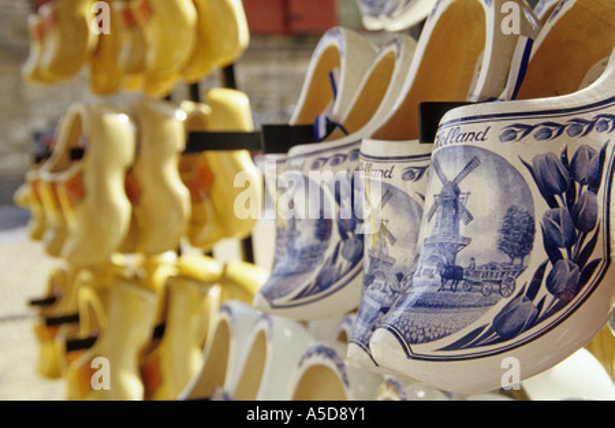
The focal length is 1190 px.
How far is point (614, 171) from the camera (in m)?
0.763
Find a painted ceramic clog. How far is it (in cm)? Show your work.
Location: (331, 223)
Edge pixels: (290, 316), (399, 37)
Apparent size = √((399 - 290)² + (316 - 37)²) = 300 px
Actual size ≈ 24.4 cm
Depth = focal length × actual size / apparent size = 1190 × 24.4 / 300 = 96.8 cm
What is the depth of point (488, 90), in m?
0.807
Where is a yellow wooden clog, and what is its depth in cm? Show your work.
Location: (92, 181)
Edge pixels: (90, 265), (94, 104)
Apparent size = √((94 - 90)² + (265 - 104)²) = 161 px
Actual size ≈ 20.7 cm
Depth = focal length × actual size / apparent size = 1190 × 20.7 / 161 = 153.0 cm
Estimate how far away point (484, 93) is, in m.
0.806
